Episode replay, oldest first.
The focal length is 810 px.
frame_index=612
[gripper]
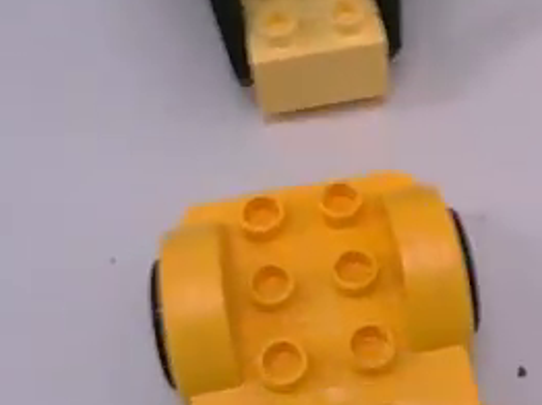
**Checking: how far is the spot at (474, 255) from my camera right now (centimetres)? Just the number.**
18.0

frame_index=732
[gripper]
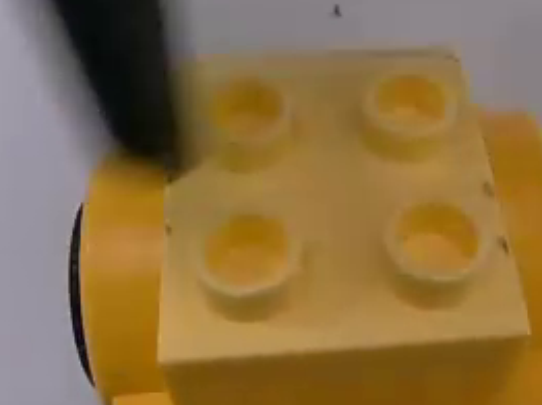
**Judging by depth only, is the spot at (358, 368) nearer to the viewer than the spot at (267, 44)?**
Yep.

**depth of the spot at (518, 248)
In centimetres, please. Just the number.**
8.6

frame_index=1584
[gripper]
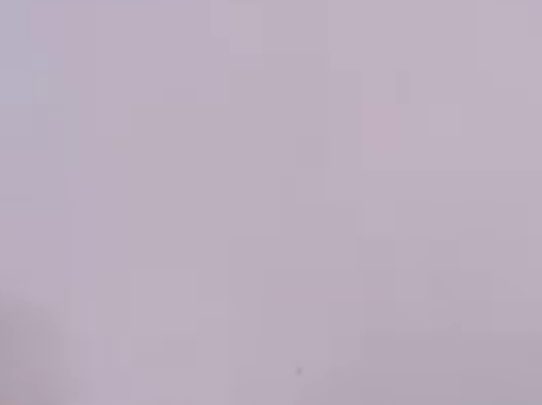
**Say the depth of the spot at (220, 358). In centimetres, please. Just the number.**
24.9

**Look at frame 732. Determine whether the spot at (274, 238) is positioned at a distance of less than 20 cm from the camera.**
Yep.

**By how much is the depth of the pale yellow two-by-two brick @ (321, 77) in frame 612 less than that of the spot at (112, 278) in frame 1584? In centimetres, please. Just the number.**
6.2

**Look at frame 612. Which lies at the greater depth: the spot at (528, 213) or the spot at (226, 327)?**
spot at (528, 213)

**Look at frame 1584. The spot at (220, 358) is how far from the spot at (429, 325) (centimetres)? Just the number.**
6.5

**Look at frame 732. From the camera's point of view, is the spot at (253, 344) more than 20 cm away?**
Nope.

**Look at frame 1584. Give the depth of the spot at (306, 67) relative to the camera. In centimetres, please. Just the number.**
28.6

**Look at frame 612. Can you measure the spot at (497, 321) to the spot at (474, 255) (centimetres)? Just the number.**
1.7

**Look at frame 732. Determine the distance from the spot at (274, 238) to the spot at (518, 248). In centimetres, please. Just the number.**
2.8

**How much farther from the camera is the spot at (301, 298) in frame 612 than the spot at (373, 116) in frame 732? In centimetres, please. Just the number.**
7.6

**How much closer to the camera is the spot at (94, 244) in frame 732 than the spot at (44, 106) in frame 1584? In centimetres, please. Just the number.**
18.8

